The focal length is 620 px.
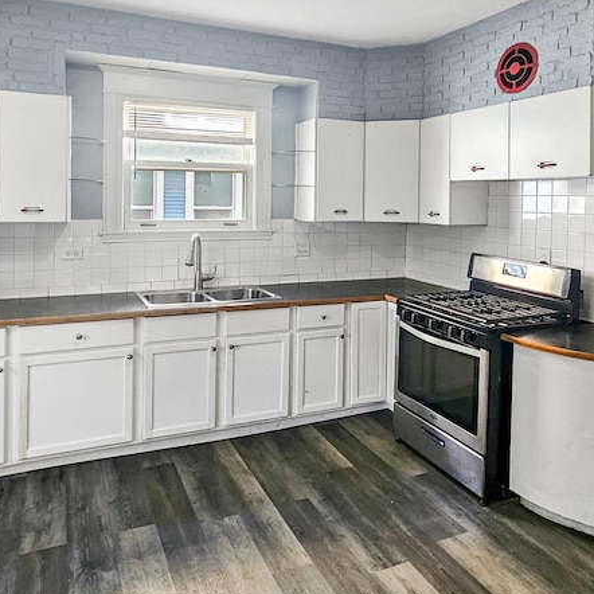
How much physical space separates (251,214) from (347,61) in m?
1.27

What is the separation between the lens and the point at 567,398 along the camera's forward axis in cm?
283

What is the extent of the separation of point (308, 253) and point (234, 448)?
1.62m

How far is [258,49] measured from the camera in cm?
415

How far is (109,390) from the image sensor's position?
3.48 m

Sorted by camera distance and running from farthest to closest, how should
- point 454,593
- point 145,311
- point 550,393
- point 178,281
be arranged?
point 178,281
point 145,311
point 550,393
point 454,593

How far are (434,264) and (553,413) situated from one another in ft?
6.61

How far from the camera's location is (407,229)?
16.4 feet

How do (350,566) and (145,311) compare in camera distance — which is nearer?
(350,566)

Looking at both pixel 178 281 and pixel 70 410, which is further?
pixel 178 281

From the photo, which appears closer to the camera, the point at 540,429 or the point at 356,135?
the point at 540,429

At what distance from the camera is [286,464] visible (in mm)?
3563

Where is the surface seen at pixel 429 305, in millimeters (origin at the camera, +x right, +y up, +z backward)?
(769, -52, -3626)

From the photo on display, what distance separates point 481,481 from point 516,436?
0.95 feet

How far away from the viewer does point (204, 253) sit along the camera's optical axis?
171 inches

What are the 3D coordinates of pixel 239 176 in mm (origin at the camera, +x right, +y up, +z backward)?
(-411, 862, -4499)

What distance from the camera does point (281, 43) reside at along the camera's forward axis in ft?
13.8

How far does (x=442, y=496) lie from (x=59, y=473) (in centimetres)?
207

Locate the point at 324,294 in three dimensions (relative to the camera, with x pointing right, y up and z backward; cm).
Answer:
(18, 1, -417)

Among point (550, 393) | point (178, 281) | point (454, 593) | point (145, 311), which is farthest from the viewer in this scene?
point (178, 281)

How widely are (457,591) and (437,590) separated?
8 cm

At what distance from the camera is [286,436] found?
13.0 ft

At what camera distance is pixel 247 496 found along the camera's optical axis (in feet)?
10.4
